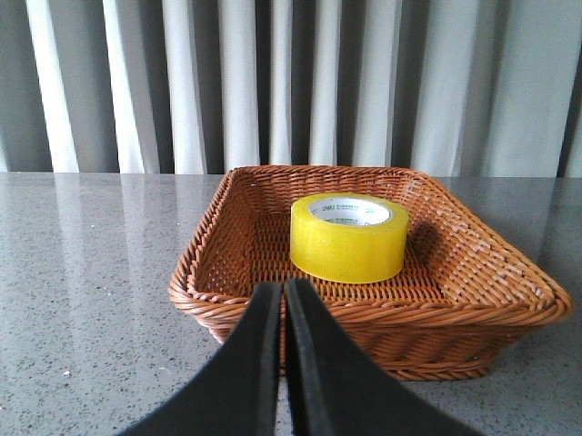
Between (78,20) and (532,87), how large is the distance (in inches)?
29.49

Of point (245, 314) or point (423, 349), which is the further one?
point (423, 349)

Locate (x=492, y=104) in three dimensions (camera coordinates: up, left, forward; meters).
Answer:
(0.166, -0.355, 0.794)

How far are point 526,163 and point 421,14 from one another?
12.57 inches

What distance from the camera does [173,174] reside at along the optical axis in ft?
2.542

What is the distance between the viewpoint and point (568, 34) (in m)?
0.715

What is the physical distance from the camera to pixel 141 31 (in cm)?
71.8

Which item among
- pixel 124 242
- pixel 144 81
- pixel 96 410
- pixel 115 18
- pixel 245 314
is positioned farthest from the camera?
pixel 144 81

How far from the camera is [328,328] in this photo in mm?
86

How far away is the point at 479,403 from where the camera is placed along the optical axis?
10.95 inches

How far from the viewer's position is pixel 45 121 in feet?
2.544

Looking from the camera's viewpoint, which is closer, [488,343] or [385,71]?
[488,343]

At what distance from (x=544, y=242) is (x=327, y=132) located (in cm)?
37.4

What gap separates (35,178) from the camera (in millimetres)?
735

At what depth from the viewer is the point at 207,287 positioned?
305mm

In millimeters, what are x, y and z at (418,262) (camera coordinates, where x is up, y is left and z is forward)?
(-63, -125, 439)

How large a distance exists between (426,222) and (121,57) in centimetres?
53.4

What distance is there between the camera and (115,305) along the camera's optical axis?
1.241 feet

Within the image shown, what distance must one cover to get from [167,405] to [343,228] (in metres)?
0.324

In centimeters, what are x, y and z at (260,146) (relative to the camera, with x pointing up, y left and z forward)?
(9.1, 5.5, 79.3)

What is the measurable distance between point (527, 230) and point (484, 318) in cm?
36.6

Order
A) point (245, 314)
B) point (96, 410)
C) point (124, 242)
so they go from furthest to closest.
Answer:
point (124, 242), point (96, 410), point (245, 314)

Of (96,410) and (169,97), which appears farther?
(169,97)
